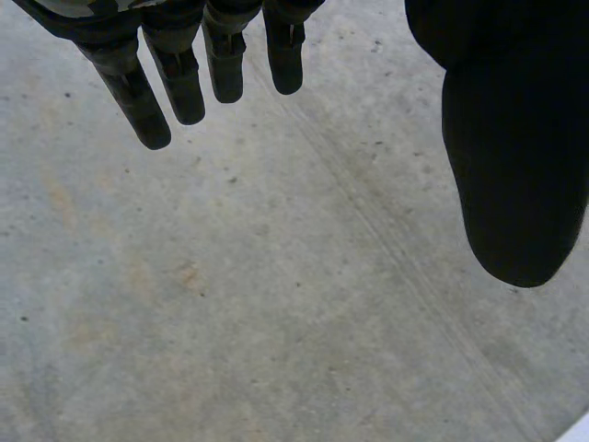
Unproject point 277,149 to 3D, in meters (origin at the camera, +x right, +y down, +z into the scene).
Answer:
(-0.026, -0.107, 0.522)

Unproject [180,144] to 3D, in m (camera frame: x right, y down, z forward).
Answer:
(-0.165, -0.115, 0.518)

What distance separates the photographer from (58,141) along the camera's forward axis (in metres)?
0.513

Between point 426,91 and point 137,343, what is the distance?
1.788ft

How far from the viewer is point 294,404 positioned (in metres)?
0.426

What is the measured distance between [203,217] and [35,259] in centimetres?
22.2

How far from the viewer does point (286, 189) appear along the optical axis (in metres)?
0.505

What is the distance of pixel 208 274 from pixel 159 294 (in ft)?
0.213

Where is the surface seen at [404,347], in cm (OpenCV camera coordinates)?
(13.6, 15.4, 44.9)

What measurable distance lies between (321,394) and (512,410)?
0.231 m

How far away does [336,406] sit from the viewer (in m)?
0.426

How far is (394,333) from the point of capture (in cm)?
45.3

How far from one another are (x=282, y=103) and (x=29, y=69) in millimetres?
388

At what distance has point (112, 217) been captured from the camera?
48.3 centimetres

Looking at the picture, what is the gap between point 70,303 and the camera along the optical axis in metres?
0.450

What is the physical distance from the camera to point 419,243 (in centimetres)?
48.8

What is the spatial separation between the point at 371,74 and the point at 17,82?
539mm

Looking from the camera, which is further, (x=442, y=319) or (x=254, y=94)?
(x=254, y=94)

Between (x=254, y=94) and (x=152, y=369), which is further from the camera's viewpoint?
(x=254, y=94)

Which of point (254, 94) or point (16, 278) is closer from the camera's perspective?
point (16, 278)

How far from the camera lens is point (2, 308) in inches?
17.55
